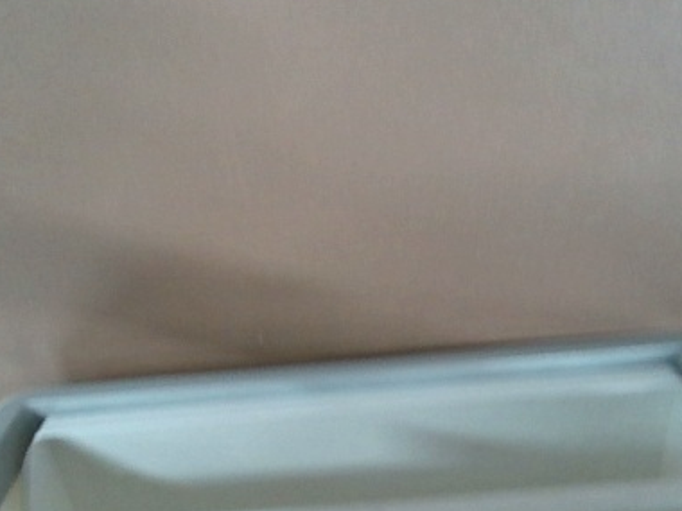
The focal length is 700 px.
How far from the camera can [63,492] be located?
10.58 inches

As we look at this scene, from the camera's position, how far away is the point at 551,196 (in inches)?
10.09

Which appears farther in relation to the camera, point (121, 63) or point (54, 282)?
point (54, 282)

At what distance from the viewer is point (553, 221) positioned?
0.852ft

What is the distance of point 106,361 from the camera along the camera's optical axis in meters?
0.284

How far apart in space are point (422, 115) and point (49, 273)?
15.4cm

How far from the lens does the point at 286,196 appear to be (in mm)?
257

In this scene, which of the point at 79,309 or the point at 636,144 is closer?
the point at 636,144

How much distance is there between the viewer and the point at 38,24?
9.30 inches

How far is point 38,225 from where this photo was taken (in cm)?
26.2

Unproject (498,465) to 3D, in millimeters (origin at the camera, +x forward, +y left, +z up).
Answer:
(270, -62, -83)

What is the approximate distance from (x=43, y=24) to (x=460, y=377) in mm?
193

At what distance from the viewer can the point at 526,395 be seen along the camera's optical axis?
26.0cm

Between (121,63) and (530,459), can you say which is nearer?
(121,63)

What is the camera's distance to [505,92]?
0.796 ft

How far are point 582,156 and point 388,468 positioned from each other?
0.138 metres

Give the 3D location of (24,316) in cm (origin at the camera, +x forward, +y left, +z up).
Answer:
(27.7, 12.8, -2.5)

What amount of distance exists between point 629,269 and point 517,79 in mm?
85

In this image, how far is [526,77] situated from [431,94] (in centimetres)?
3.2

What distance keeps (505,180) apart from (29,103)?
17.0cm

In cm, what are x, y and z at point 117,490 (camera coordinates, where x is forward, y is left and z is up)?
(27.2, 9.1, -9.5)
